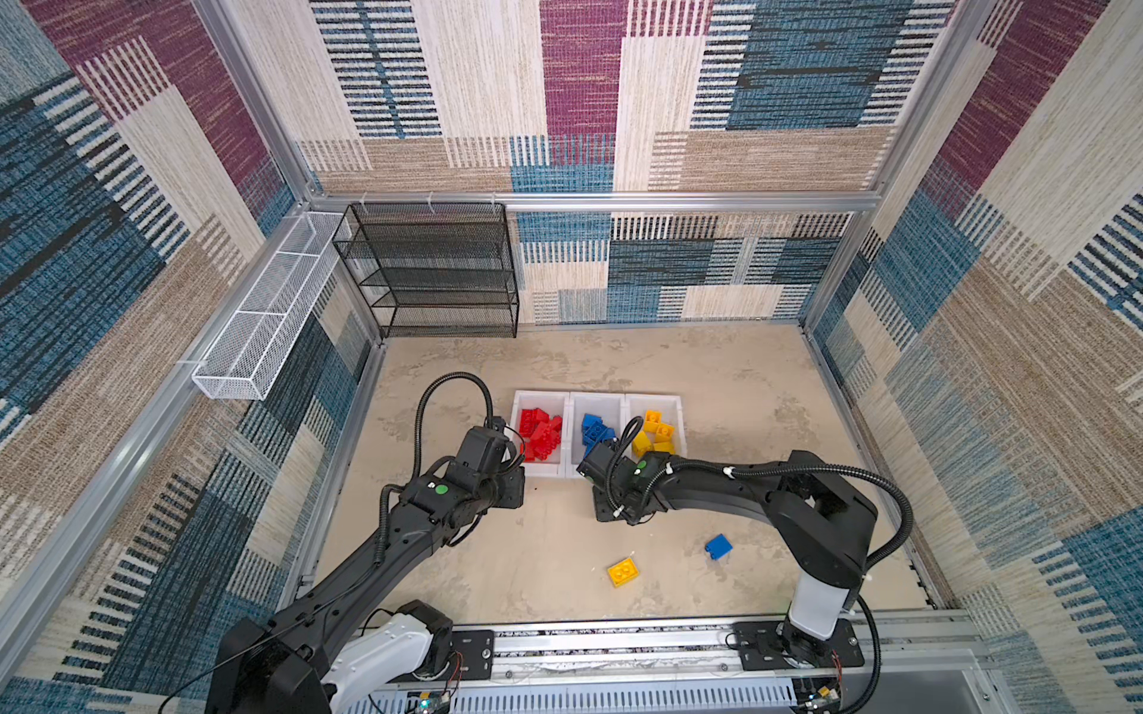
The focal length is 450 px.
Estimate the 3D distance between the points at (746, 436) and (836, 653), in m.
0.418
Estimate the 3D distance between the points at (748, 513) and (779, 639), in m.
0.370
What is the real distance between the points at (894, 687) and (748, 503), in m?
0.483
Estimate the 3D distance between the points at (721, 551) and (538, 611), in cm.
35.6
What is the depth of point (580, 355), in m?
1.167
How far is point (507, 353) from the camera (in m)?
1.169
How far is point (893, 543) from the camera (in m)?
0.479
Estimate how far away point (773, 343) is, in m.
1.203
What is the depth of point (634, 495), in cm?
64.4
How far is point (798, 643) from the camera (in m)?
0.654
